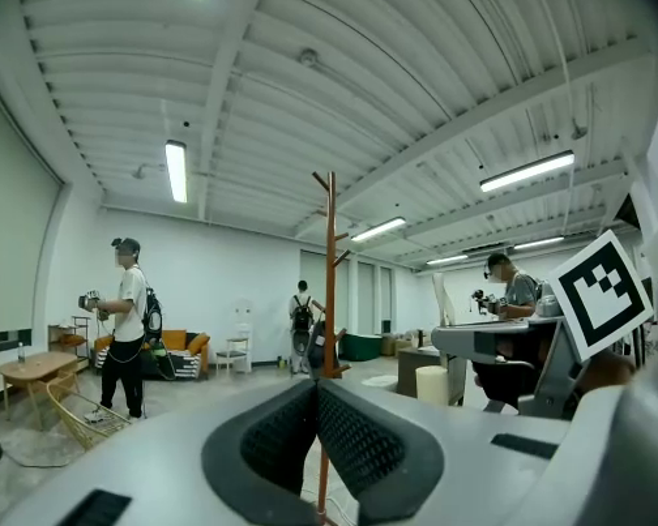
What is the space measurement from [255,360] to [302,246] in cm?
328.7

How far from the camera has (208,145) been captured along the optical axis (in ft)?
7.15

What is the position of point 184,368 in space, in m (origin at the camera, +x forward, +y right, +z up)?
(2.637, -2.503, -1.793)

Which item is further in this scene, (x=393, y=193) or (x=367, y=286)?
(x=367, y=286)

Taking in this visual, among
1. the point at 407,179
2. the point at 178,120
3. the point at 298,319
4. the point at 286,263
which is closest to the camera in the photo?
the point at 178,120

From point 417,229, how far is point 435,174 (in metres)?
2.11

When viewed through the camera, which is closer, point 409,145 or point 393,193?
point 409,145

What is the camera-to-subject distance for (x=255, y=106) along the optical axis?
1900mm

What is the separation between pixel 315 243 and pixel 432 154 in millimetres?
3971

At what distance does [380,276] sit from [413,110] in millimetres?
5444

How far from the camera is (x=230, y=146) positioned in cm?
244.4

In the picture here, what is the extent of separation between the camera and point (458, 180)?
3168 millimetres

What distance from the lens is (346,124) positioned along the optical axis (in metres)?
2.25

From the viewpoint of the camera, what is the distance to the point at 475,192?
343.2cm

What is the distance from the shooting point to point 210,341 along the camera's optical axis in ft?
12.06

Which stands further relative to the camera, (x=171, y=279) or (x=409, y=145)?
(x=171, y=279)

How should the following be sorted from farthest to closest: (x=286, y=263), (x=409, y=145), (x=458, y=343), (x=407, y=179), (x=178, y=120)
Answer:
(x=286, y=263) → (x=407, y=179) → (x=409, y=145) → (x=178, y=120) → (x=458, y=343)

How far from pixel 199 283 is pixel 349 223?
3.78m

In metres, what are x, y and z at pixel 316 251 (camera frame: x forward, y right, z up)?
(5.880, -0.366, 0.354)

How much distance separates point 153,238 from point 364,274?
240.18 inches

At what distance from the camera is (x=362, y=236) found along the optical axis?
4.75 m

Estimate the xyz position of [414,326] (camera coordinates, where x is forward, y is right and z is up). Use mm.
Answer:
(6451, 3029, -2197)

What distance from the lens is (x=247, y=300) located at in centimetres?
434.2
